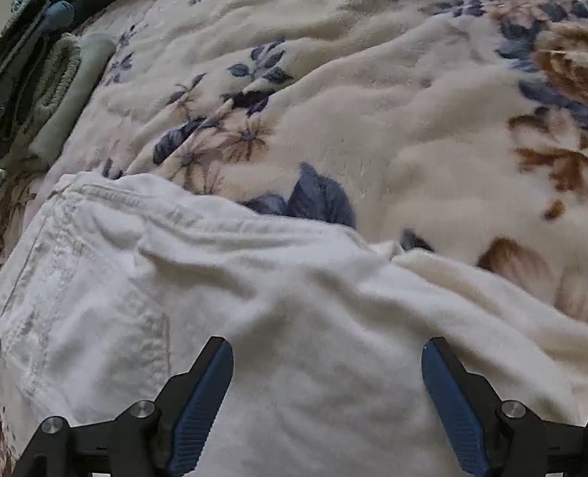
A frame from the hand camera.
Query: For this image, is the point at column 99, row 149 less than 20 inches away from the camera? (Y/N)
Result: Y
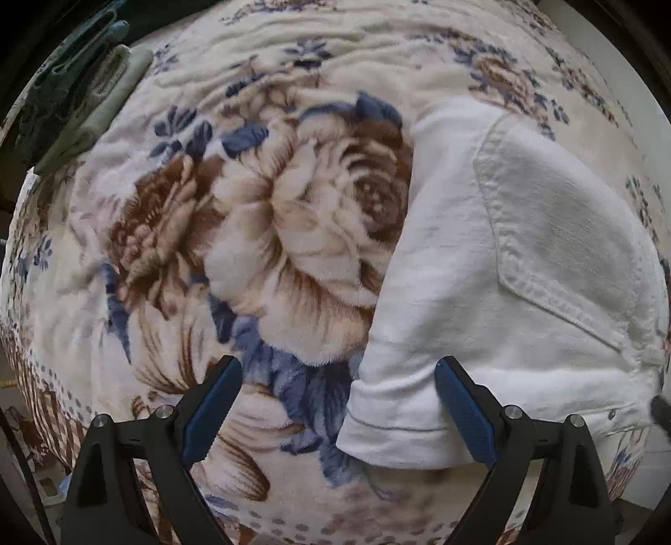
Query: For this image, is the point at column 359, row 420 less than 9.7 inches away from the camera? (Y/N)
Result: Y
